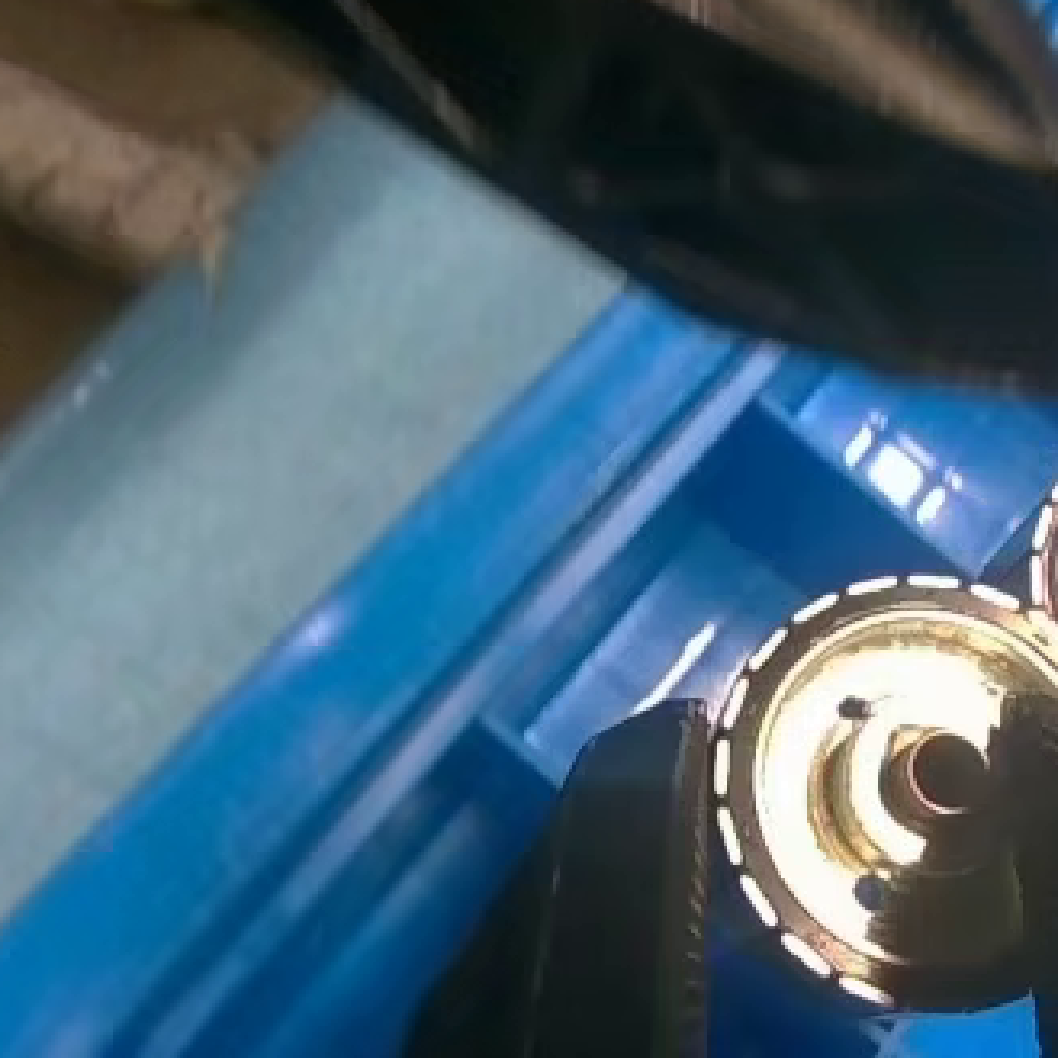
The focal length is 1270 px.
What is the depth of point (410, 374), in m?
0.197
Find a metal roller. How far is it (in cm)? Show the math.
Location: (853, 721)
Endpoints: (840, 989), (936, 576)
Size in pixels = √((936 - 840)² + (989 - 576)²) = 424 px
True size ≈ 3.8 cm
Depth = focal length × true size / size in pixels = 1270 × 3.8 / 424 = 11.4 cm
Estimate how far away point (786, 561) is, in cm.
19.2
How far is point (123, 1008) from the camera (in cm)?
10.3
